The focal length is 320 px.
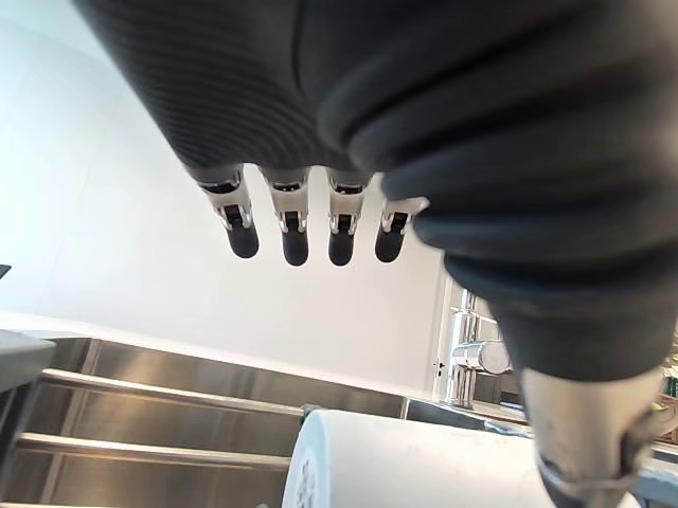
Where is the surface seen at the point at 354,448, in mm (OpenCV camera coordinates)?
(2, 62, 107)

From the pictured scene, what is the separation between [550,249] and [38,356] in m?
0.279

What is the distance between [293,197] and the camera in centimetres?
15.2

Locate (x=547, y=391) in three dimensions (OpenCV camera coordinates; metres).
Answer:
(0.043, 0.028, 0.070)

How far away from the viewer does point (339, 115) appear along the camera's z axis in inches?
2.39

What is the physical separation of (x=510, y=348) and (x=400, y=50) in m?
0.066

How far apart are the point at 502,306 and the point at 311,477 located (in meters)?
0.093

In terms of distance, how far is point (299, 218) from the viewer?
0.175 metres

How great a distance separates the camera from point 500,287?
0.063m

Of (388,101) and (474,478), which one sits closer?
(388,101)

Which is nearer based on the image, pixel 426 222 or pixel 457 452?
pixel 426 222

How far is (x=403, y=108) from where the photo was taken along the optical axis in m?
0.054

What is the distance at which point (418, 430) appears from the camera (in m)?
0.126

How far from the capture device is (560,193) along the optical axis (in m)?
0.051

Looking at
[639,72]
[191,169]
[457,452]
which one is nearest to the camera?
[639,72]

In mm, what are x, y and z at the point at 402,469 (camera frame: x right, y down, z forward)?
(17, 68, 105)

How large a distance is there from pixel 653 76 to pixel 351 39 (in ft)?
0.148

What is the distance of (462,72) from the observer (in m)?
0.049

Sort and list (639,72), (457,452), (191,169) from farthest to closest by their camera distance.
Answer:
(457,452) > (191,169) > (639,72)

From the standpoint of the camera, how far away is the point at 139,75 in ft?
0.211

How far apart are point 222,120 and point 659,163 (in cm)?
8.1

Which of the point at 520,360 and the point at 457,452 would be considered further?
the point at 457,452

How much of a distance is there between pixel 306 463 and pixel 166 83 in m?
0.130
